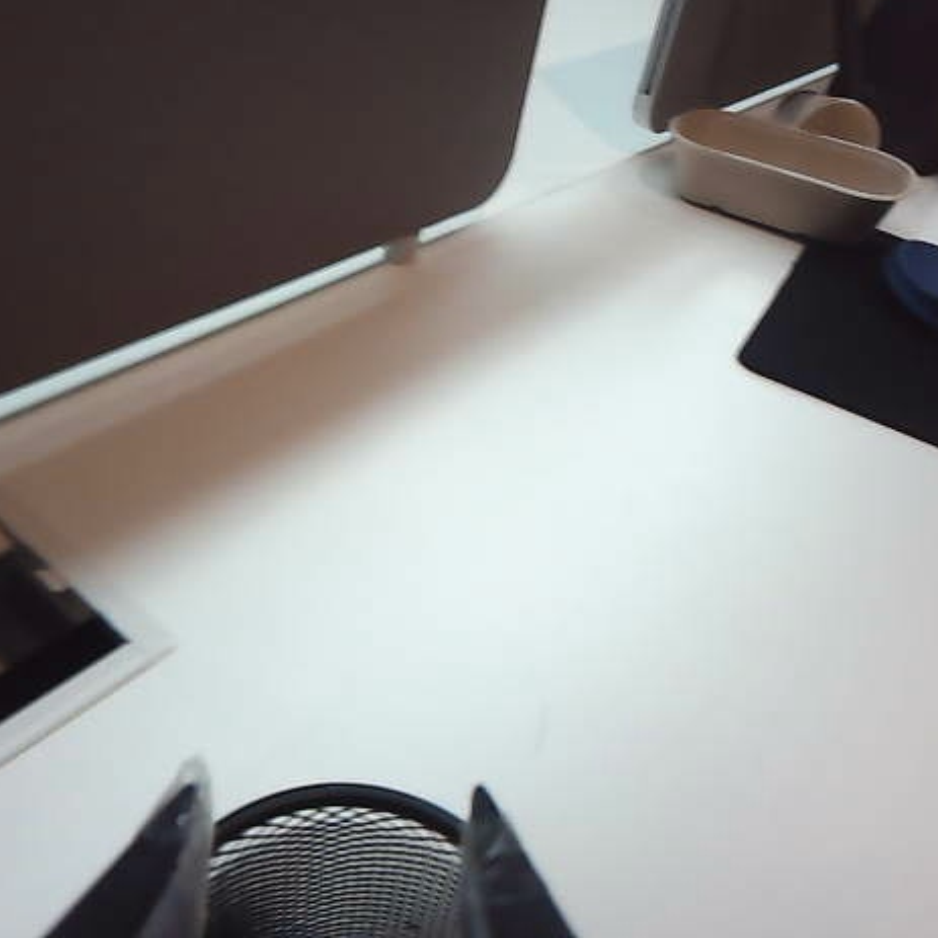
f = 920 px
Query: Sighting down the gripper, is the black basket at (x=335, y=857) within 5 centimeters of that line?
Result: no
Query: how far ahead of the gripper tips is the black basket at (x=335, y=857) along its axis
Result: 0.077 meters
